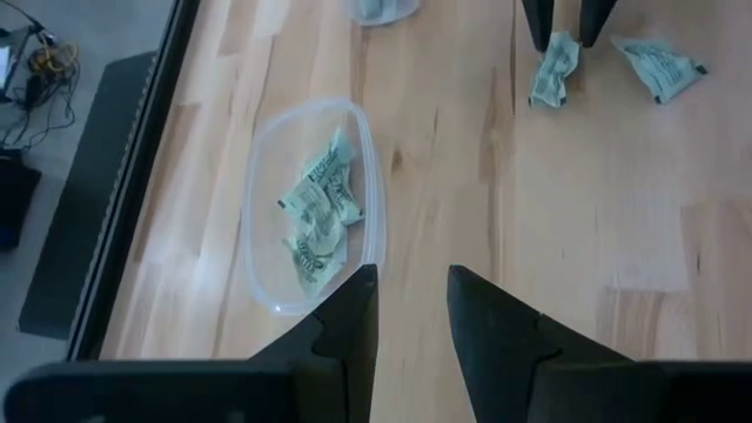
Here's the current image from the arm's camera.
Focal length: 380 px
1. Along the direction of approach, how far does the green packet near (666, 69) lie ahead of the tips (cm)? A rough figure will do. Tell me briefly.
14 centimetres.
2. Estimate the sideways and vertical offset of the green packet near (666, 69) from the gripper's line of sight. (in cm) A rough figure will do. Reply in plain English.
16 centimetres to the right and 6 centimetres up in the gripper's own frame.
